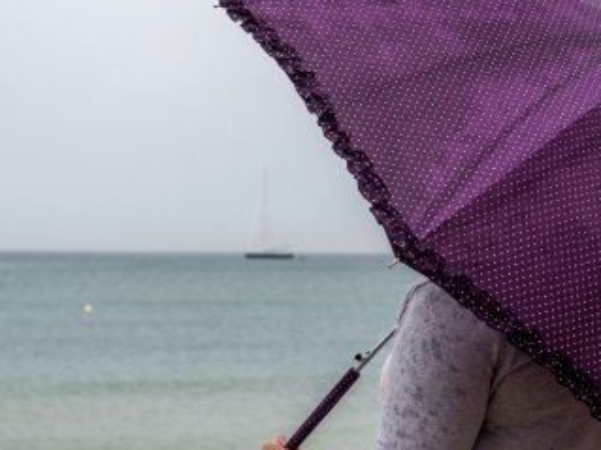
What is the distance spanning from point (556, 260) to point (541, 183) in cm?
10

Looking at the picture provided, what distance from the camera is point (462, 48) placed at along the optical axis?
6.25 ft

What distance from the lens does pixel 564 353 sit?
1.77 meters

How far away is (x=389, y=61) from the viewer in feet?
6.15

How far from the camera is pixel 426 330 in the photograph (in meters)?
1.85

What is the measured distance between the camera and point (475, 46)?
192 cm

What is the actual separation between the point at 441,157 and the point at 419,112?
70 mm

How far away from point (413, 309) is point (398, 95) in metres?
0.28

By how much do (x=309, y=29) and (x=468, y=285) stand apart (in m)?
0.44

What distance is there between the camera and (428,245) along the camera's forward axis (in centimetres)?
175

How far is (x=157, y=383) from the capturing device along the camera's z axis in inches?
1143

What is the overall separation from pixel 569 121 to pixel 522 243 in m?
0.19

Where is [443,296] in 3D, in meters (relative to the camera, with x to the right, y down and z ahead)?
(0.19, 0.09, 1.85)

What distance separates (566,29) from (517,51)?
0.10 m

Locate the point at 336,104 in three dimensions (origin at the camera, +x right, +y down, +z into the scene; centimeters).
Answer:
(5, -16, 185)

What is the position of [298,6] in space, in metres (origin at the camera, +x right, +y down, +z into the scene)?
(0.00, -0.30, 1.97)

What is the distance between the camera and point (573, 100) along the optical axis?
6.21ft

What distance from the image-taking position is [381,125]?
183 centimetres
